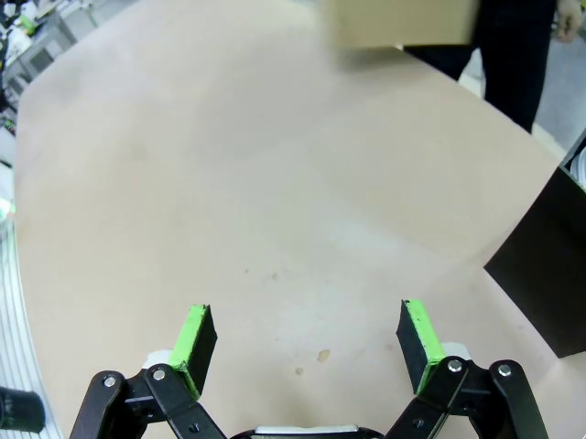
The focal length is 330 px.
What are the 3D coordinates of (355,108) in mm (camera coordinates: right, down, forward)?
(70, -133, 352)

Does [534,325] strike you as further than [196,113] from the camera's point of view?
No

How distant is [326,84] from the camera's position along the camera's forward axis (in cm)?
37.9

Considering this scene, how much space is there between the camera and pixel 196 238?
12.53 inches

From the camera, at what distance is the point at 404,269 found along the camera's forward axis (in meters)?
0.27

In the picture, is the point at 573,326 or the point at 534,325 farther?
the point at 534,325

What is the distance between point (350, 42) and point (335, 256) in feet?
0.79

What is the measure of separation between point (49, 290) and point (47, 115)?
420 millimetres

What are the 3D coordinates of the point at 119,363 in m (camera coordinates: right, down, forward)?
(-0.168, 0.132, 0.274)

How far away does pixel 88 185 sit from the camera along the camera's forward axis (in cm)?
39.2

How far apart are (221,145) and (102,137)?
0.22 meters

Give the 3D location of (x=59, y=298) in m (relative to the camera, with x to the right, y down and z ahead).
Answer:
(-0.279, 0.085, 0.322)

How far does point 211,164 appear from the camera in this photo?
35.6 cm

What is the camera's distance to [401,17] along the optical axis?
30.4cm

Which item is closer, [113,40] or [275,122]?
[275,122]

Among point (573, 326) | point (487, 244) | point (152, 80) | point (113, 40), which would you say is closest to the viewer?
point (573, 326)

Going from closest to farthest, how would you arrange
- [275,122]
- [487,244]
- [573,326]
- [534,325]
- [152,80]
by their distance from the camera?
[573,326]
[534,325]
[487,244]
[275,122]
[152,80]

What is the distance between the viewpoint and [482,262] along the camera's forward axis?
9.92 inches

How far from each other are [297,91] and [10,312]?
0.70m

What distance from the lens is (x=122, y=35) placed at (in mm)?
608

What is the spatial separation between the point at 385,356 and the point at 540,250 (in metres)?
0.14

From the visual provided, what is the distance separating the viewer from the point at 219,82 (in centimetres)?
42.3

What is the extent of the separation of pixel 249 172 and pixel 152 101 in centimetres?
23.1
